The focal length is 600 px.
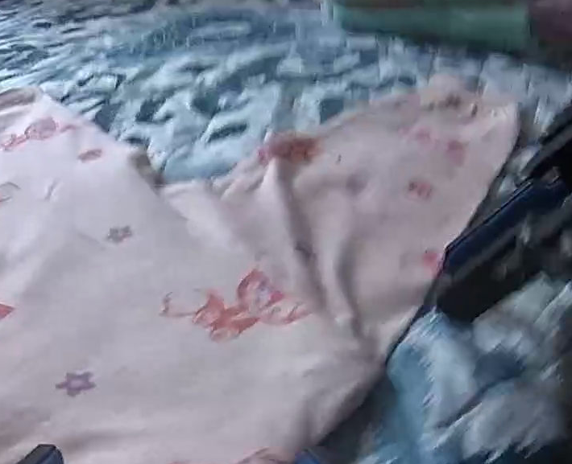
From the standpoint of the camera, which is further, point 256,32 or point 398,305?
point 256,32

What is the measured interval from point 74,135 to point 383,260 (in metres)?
0.201

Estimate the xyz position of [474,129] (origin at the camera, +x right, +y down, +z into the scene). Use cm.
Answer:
(12.2, -6.8, 37.2)

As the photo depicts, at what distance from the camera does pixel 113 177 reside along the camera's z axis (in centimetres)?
29.2

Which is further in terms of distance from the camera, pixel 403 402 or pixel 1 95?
pixel 1 95

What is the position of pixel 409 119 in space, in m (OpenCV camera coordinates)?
(0.081, -0.074, 0.383)

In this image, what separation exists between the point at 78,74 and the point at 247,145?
0.210 m

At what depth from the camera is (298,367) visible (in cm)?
19.1

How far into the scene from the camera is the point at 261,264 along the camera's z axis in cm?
23.7

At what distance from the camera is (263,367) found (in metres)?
0.191

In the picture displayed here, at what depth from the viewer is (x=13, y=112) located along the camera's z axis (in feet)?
1.289

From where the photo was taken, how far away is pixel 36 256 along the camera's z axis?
0.235m

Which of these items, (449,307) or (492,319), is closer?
(449,307)

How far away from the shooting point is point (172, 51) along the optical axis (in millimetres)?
515

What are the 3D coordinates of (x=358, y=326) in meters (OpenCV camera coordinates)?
(0.026, 0.033, 0.217)

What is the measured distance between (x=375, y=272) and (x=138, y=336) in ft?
0.325

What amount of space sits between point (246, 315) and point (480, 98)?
29.4 centimetres

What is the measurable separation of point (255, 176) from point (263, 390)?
136 millimetres

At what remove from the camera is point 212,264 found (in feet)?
0.777

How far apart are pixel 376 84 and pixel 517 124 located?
113mm

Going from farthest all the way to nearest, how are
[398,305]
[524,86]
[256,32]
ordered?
1. [256,32]
2. [524,86]
3. [398,305]

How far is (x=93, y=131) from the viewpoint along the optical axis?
0.346m

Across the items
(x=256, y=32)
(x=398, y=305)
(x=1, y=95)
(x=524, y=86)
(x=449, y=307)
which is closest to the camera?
(x=449, y=307)
